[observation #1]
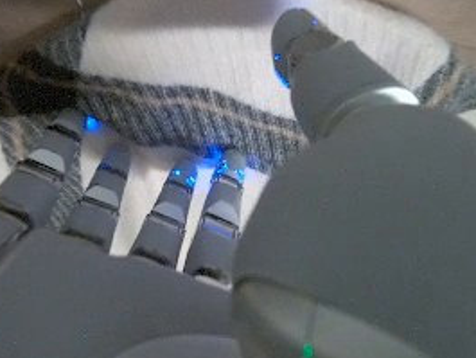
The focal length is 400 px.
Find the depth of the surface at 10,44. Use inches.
~6.1 inches
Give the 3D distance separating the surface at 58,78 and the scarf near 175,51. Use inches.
~1.9 inches
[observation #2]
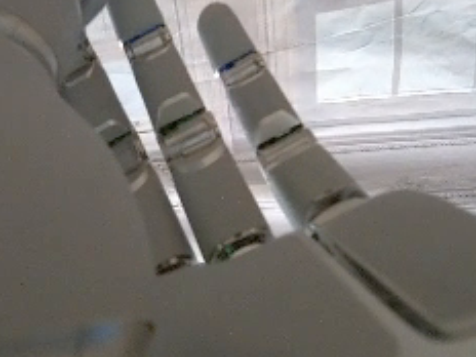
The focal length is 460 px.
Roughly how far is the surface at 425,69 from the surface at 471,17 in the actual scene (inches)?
~2.5 inches
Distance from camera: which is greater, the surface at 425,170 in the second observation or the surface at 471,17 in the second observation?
the surface at 425,170 in the second observation
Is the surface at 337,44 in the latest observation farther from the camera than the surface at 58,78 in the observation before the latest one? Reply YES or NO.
YES
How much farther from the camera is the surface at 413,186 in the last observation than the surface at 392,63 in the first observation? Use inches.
21.3 inches
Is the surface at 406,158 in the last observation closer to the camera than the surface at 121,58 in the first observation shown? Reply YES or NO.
NO
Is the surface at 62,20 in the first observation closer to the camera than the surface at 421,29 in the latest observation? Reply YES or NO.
YES
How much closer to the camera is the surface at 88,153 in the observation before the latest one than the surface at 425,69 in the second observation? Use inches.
17.5 inches
